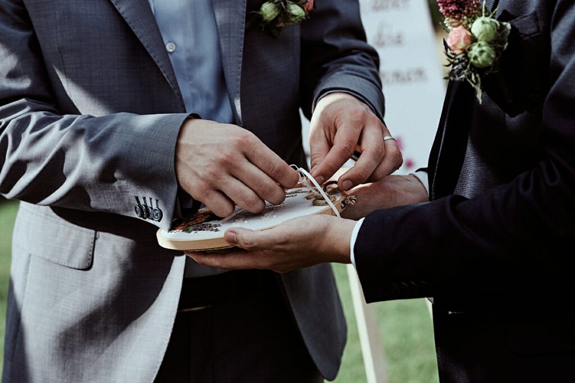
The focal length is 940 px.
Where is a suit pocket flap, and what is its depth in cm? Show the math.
Position in the image: (53, 238)
Opposite edges: (16, 219), (92, 257)
Apparent size = √((92 − 16)² + (257 − 219)²) = 85 px
Real size ≈ 10.3 cm
Distance from the camera = focal length × real size ÷ apparent size = 940 × 10.3 ÷ 85 = 113.9 cm
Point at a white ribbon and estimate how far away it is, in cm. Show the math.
Position in the image: (316, 186)
Opposite edges: (293, 165), (341, 216)
Apparent size = √((341 − 293)² + (216 − 165)²) = 70 px
Real size ≈ 7.8 cm
Distance from the camera = focal length × real size ÷ apparent size = 940 × 7.8 ÷ 70 = 104.7 cm
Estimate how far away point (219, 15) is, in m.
1.140
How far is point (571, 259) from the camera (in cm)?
91.1
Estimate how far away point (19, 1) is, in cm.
108.5
